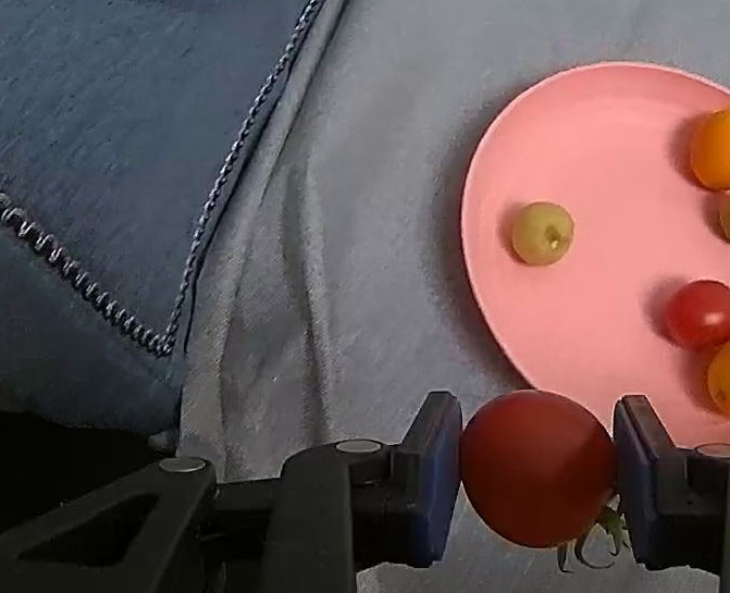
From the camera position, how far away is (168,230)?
0.880ft

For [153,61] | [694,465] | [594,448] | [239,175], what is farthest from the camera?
[239,175]

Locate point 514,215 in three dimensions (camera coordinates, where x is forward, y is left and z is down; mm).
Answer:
(345, -64, -35)

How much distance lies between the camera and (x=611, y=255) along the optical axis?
1.143 ft

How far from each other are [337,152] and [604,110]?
0.445 ft

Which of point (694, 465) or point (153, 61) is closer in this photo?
point (694, 465)

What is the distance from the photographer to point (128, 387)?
0.258 meters

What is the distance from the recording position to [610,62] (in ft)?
1.301

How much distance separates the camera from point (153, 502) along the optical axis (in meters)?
0.096

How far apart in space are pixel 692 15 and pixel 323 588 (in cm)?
43.4

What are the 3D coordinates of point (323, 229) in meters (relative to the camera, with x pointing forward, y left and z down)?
(0.324, 0.017, -0.027)

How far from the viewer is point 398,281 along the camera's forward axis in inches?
13.12

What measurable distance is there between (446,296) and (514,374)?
42 millimetres

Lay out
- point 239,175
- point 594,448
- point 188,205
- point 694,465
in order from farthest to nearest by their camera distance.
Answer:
point 239,175
point 188,205
point 594,448
point 694,465

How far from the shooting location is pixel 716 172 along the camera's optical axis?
35.3 cm

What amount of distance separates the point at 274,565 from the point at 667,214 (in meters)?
0.325

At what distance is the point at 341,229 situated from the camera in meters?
0.332

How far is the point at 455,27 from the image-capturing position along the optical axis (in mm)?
379

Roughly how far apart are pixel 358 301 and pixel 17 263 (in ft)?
0.511

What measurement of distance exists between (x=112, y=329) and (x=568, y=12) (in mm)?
294

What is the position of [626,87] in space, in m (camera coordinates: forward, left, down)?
(0.370, -0.126, -0.102)

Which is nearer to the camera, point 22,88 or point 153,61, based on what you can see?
point 22,88
